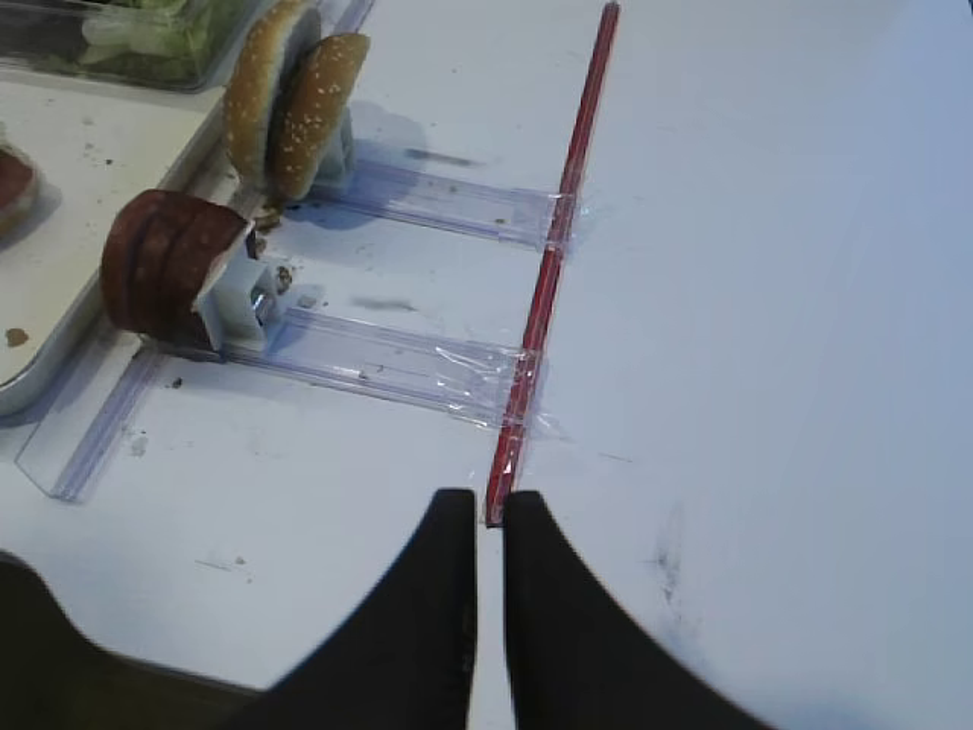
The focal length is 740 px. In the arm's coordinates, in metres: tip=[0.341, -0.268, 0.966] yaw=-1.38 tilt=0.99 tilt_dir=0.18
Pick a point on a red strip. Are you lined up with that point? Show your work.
Red strip: pixel (554, 259)
Where the gripper would land if lowered straight down: (475, 688)
Gap right in the picture ≈ 0.037 m
Gap up in the picture ≈ 0.197 m
Picture right, in the arm's axes = (cos(yaw), sin(yaw)) = (cos(-1.38), sin(-1.38)) = (0.190, -0.982)
Picture up, in the arm's axes = (-sin(yaw), cos(yaw)) = (0.982, 0.190)
Move = gap right · picture right + gap up · picture up = 0.037 · (0.190, -0.982) + 0.197 · (0.982, 0.190) = (0.200, 0.001) m
Target = tip + move = (0.341, -0.268) + (0.200, 0.001) = (0.541, -0.267) m
Length of the move = √(0.200² + 0.001²) = 0.200 m
Lined up (within 0.02 m)? 0.200 ≥ 0.02, so no
